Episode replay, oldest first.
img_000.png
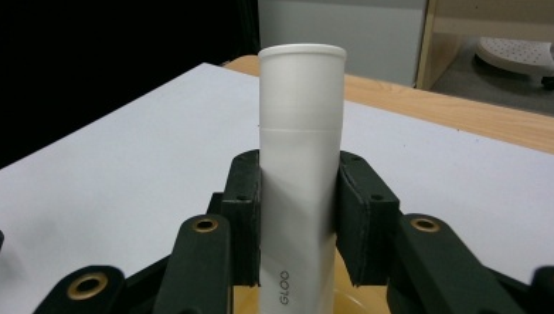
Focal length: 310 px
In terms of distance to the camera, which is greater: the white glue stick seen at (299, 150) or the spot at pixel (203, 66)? The spot at pixel (203, 66)
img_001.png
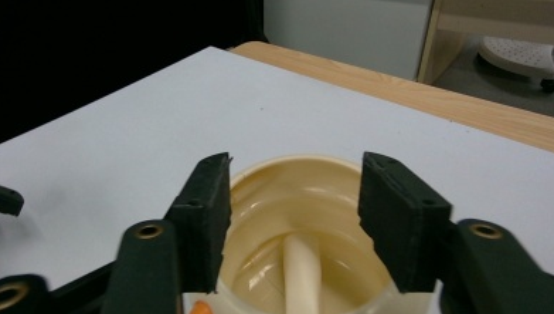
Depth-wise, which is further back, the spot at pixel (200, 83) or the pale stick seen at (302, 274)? The spot at pixel (200, 83)
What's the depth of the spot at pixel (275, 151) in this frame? 315 millimetres
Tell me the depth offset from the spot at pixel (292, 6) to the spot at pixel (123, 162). -1230 millimetres
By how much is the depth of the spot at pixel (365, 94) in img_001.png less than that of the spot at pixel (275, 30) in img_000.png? 1256 millimetres
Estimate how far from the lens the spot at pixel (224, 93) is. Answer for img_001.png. 415 millimetres
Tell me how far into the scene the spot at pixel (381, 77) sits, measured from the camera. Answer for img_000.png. 1447 millimetres
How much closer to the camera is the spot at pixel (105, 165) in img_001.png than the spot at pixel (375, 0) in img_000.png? 955 millimetres
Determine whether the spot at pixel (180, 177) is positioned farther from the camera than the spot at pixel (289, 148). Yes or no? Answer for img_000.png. Yes
